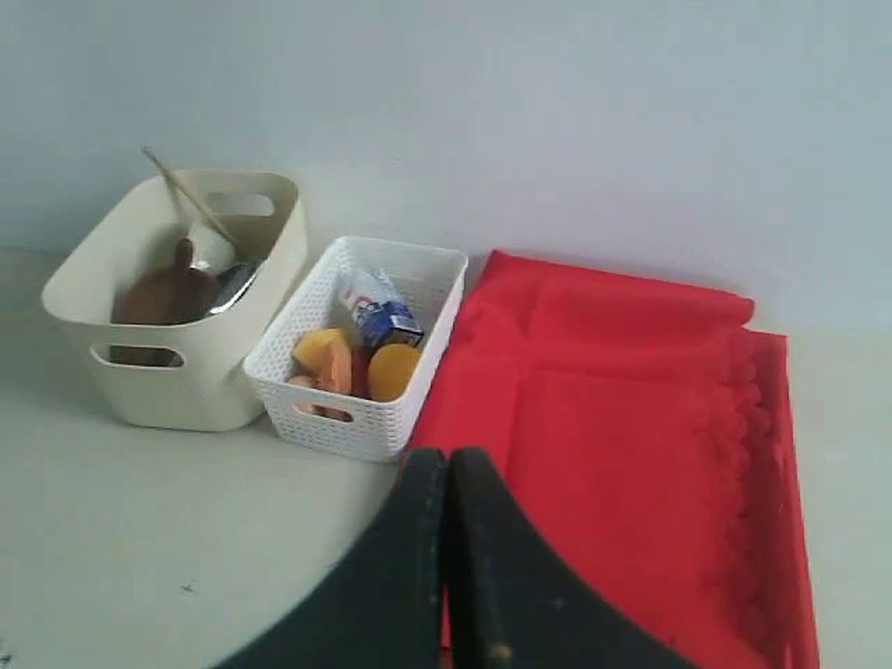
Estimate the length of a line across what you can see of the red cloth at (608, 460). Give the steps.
Actual span ≈ 30.9 cm
Opposite edges: (416, 426), (798, 494)
Apparent span = √((798 − 416)² + (494 − 426)²) = 388 px
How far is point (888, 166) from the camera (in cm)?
57.4
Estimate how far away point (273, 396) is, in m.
0.586
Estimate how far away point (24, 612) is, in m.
0.520
